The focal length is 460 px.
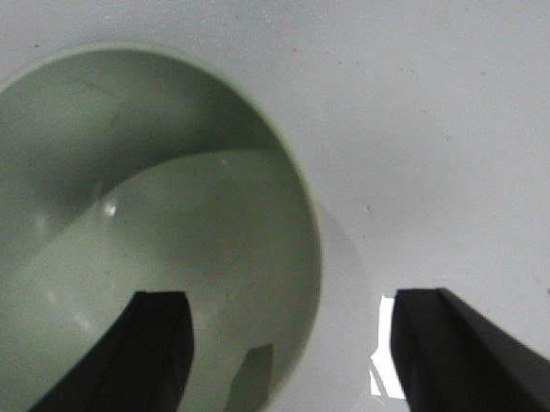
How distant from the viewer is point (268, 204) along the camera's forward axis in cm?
20.2

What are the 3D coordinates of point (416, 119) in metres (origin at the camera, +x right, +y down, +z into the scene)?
(0.061, -0.037, 0.200)

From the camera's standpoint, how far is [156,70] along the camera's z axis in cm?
16.8

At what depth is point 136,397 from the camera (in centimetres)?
7.8

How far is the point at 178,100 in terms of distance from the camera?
18.1 centimetres

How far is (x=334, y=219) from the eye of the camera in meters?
0.205

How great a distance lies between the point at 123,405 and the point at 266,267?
0.128 m

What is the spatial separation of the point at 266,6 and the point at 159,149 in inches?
3.11

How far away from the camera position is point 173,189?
21.0cm

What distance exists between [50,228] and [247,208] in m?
0.087

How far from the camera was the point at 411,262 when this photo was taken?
20.3 cm

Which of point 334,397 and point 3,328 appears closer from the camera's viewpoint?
point 3,328

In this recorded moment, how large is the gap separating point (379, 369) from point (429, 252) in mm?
56

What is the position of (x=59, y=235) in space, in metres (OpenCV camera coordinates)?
(-0.095, 0.013, 0.209)

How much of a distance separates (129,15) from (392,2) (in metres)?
0.117

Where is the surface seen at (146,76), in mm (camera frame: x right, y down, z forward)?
(-47, -47, 171)

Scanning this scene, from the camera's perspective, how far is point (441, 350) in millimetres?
88

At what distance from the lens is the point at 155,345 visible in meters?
0.090

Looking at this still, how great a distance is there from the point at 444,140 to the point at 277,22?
8.9 centimetres
